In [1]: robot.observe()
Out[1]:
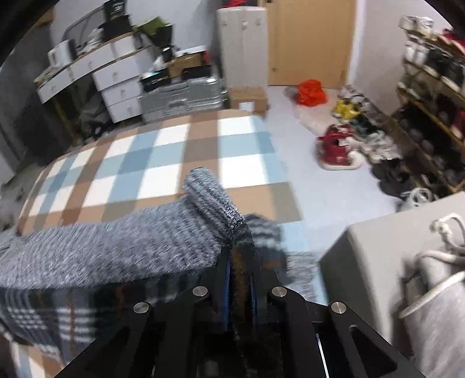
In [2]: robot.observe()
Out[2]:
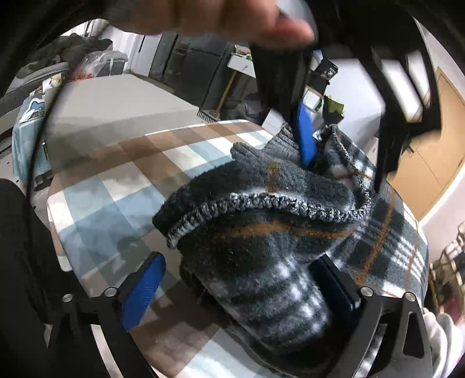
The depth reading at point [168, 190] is 253 millimetres.
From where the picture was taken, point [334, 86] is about 1326 millimetres away.
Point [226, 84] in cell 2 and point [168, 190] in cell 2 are 1784 millimetres apart.
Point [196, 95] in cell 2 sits 1609 millimetres from the camera.
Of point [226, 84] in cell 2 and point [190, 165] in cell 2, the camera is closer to point [190, 165] in cell 2.
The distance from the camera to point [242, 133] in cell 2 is 539 millimetres.
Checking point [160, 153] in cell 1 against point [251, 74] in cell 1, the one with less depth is point [160, 153] in cell 1.
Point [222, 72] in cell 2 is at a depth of 1431 millimetres.
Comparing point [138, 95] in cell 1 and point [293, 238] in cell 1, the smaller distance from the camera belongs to point [293, 238] in cell 1.
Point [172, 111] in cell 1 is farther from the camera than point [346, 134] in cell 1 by 205 millimetres.
